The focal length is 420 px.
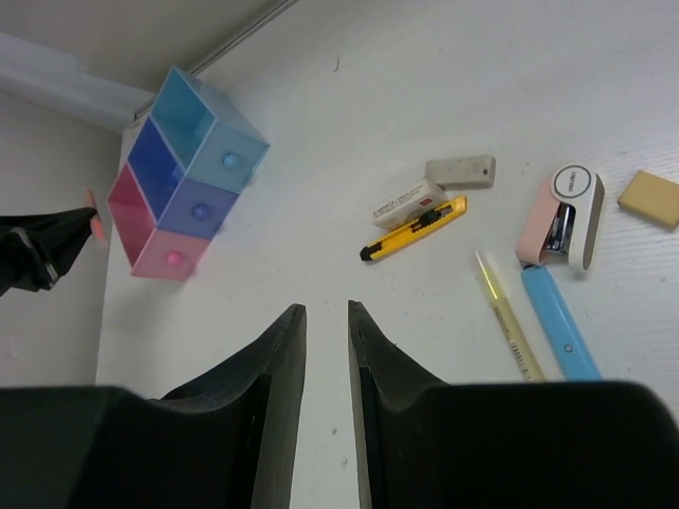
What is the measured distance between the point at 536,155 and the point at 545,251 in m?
0.074

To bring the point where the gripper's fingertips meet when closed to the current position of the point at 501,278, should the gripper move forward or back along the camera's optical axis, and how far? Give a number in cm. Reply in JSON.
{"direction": "forward", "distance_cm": 15.1}

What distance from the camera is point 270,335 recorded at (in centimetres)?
10.9

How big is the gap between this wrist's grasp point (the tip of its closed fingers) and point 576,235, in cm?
18.0

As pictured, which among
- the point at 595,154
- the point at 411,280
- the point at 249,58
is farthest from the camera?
the point at 249,58

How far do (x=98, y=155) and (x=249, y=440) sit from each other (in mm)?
940

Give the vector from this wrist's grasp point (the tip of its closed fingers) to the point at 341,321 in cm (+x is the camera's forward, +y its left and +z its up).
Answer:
(23.7, -0.5, -4.0)

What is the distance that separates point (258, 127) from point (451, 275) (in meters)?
0.322

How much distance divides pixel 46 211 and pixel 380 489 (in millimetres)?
873

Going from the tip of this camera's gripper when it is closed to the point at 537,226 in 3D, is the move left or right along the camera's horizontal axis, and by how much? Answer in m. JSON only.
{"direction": "right", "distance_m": 0.131}

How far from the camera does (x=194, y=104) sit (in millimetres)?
579

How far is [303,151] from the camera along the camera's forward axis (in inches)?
18.01

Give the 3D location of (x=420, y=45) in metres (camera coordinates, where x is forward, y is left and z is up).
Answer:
(0.379, -0.072, 0.193)

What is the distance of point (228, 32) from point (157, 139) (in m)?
0.212

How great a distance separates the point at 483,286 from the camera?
1.006 feet

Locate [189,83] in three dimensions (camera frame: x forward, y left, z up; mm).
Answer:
(501, 183, 210)

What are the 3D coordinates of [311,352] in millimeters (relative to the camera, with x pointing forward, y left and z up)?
(403, 29, -91)

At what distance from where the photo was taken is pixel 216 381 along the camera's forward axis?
0.080 metres

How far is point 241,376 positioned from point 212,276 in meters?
0.470

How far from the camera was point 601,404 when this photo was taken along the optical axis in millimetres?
33

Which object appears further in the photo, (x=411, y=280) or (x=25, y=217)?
(x=25, y=217)

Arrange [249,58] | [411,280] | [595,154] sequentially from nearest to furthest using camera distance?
[595,154] < [411,280] < [249,58]

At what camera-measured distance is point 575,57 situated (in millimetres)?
290

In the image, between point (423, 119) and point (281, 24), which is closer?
point (423, 119)

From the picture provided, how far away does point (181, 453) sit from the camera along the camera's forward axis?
4.9 cm

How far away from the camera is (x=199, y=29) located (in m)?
0.643

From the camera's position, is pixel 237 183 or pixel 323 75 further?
pixel 237 183
